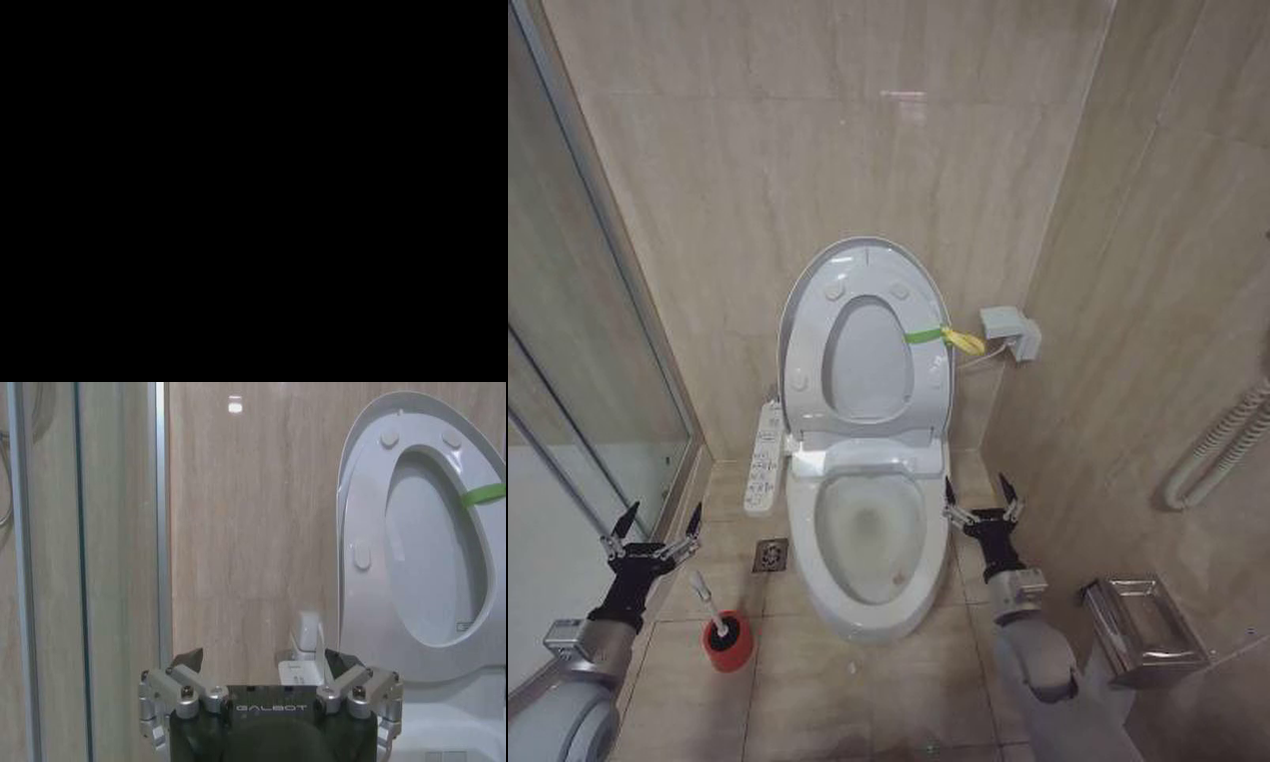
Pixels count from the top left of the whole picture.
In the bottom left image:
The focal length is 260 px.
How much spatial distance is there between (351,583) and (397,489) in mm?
224

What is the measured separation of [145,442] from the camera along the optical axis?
735 mm

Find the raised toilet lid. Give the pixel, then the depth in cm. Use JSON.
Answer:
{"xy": [371, 532], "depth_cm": 48.7}

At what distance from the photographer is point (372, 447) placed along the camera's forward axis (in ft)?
1.729

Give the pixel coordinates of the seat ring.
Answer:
[474,635]

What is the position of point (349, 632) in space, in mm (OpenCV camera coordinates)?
(176, 81, 474)

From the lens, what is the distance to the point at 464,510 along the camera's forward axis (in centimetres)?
52.5

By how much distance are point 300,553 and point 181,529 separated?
0.380 metres

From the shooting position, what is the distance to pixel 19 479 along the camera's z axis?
337mm

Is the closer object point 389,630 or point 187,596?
point 389,630

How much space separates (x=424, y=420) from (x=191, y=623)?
72.2 cm

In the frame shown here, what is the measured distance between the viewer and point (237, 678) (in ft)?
2.682

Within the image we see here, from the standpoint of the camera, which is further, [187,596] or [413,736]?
[187,596]

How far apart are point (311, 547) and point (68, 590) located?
75.6cm

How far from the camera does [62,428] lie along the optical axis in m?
0.743

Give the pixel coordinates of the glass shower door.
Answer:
(80,563)

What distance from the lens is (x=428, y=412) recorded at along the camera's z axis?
557 millimetres

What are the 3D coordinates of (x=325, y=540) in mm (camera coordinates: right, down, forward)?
(226, -83, 824)

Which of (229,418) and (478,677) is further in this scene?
(229,418)

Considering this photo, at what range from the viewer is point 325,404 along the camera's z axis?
2.640 ft
